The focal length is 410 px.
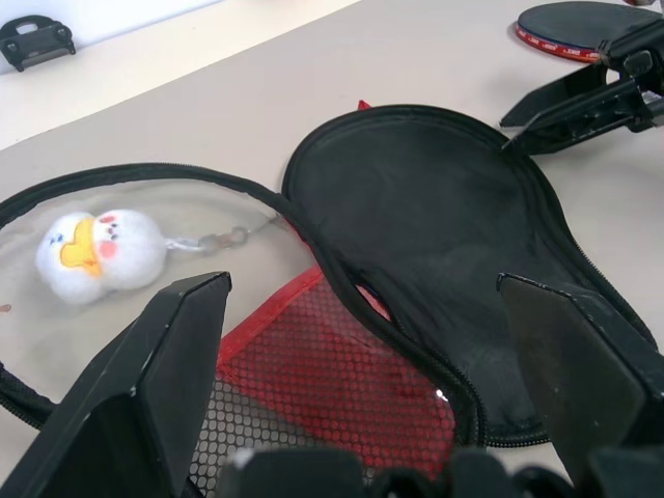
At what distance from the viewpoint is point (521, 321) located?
0.304 ft

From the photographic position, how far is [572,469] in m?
0.07

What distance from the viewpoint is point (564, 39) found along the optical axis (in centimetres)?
40.9

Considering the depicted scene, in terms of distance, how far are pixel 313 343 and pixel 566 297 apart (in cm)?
12.7

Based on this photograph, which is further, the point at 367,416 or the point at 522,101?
the point at 522,101

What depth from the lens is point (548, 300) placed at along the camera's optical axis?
0.268 feet

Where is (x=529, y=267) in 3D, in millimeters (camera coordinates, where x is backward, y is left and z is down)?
(-224, -108, 9)

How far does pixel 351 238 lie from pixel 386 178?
0.06 m

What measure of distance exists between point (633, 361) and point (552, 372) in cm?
1.9

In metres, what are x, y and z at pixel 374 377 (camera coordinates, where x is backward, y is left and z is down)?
(-0.177, -0.018, 0.055)

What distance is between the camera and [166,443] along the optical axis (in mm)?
65

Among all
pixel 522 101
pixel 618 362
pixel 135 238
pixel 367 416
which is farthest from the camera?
pixel 522 101

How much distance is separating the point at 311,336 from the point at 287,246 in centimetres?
7.4

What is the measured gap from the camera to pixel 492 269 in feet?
0.73

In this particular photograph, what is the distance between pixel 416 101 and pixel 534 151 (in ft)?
0.39

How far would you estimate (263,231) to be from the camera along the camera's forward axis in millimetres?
254

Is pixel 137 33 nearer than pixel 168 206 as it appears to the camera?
No

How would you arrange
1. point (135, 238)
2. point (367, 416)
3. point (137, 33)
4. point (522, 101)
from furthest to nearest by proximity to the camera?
point (137, 33), point (522, 101), point (135, 238), point (367, 416)

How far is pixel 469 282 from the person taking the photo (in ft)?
0.72

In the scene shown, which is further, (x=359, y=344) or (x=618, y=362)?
(x=359, y=344)

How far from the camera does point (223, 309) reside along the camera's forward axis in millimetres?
98

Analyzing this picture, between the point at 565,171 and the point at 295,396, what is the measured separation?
0.24 m

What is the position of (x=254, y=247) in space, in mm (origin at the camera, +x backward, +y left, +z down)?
(-246, 46, -2)
